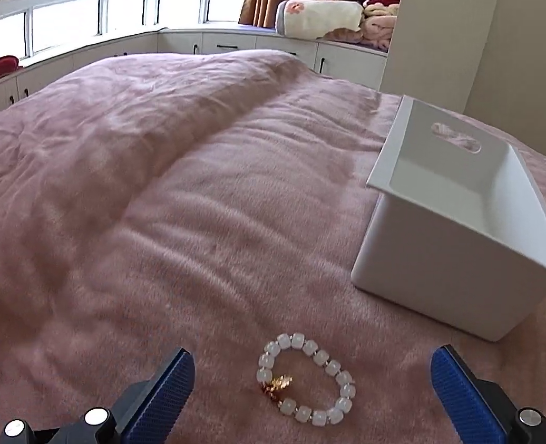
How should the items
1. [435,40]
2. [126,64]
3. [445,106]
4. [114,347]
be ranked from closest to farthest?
[114,347]
[126,64]
[435,40]
[445,106]

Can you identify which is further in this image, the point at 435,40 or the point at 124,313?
the point at 435,40

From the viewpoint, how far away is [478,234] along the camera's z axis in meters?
0.179

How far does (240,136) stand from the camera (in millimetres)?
410

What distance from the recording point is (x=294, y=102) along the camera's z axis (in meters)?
0.555

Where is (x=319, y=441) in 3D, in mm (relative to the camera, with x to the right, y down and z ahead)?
(25, 131, 161)

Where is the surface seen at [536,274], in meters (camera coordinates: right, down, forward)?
(0.185, 0.031, 0.171)

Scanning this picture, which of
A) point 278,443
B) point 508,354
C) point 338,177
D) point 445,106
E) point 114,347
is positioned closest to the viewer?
point 278,443

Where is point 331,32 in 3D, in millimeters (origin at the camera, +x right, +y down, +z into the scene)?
(271, -994, 1462)

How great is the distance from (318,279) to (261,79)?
19.18 inches

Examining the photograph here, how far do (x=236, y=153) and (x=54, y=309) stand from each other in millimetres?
254

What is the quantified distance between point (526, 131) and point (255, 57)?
1.238 metres

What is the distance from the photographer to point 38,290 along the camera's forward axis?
20.1 centimetres

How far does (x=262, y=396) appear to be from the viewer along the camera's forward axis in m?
0.180

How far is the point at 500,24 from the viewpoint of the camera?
0.901 m

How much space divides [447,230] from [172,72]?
740mm

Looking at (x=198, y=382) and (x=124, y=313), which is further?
(x=124, y=313)

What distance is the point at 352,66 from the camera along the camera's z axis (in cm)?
151.3

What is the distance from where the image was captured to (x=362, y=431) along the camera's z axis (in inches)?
6.57

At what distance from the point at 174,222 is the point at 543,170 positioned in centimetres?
75.2

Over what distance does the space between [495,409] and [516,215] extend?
314mm

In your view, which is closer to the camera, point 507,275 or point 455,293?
point 507,275

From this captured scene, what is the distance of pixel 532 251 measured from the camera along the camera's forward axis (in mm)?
227
